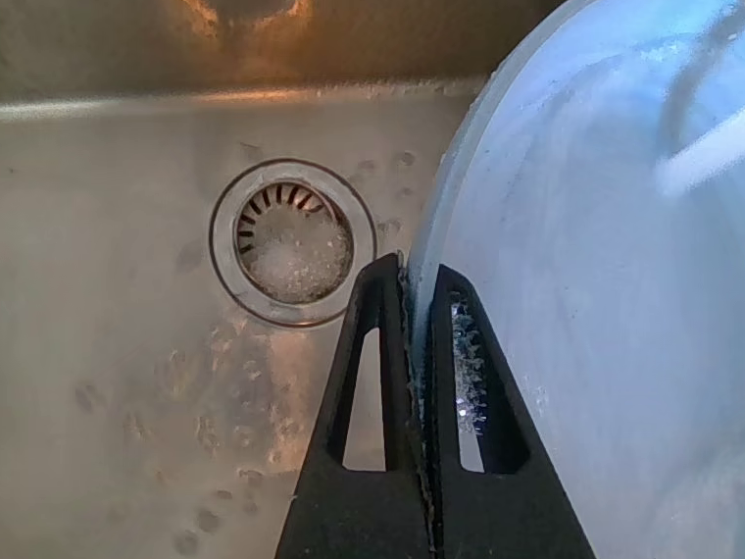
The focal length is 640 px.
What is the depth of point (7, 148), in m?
0.364
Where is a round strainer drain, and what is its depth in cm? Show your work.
Position in the image: (291, 224)
Opposite edges: (250, 310), (328, 170)
Apparent size = sqrt((328 - 250)^2 + (310 - 170)^2) = 160 px
Real size ≈ 10.6 cm
Distance from the camera = focal length * real size / apparent size = 640 * 10.6 / 160 = 42.4 cm
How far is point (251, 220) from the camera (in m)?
0.407
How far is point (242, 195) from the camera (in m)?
0.405
